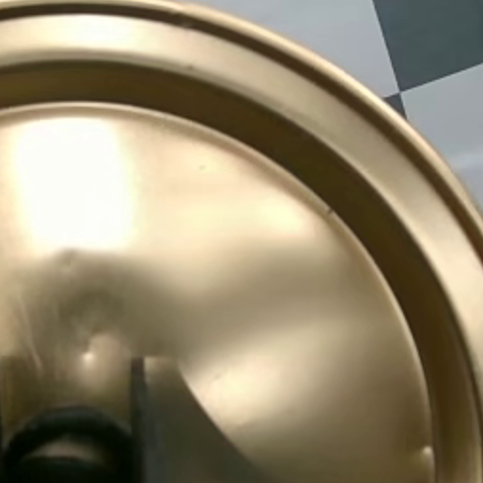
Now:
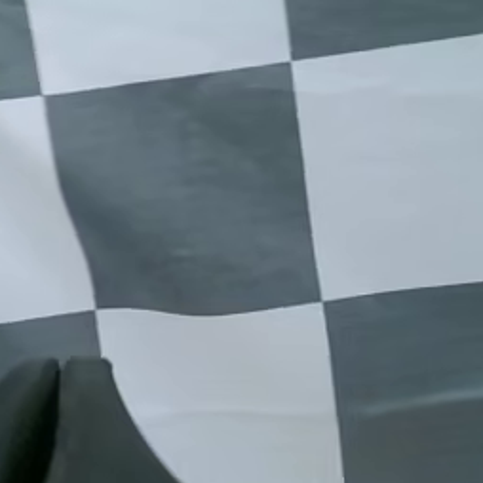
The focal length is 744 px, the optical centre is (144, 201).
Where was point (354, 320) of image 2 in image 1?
hidden
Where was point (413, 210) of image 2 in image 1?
hidden
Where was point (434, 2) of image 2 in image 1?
out of view
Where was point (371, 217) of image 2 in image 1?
hidden
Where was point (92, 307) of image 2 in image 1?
hidden
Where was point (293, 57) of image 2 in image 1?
out of view
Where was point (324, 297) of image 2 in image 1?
hidden
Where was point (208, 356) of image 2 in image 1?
hidden
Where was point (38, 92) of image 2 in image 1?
out of view
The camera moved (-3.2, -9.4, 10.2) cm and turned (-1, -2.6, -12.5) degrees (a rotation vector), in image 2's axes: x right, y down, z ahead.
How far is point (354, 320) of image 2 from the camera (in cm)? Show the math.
Match in image 1: hidden, so can't triangulate
Depth ≈ 50.6 cm
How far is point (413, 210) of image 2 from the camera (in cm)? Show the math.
Match in image 1: hidden, so can't triangulate
Depth ≈ 48.0 cm
